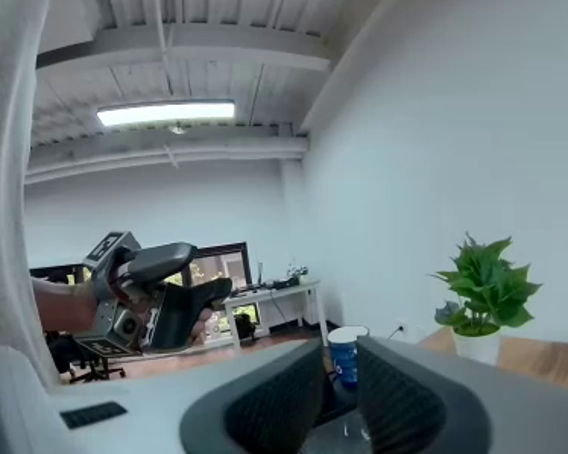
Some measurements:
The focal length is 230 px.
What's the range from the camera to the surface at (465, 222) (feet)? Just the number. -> 3
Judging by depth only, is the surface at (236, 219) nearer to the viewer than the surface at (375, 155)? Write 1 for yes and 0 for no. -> 0
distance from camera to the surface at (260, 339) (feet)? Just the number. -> 10
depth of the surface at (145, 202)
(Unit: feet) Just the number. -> 10
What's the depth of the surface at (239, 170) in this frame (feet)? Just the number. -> 11
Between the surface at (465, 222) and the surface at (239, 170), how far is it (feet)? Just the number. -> 10
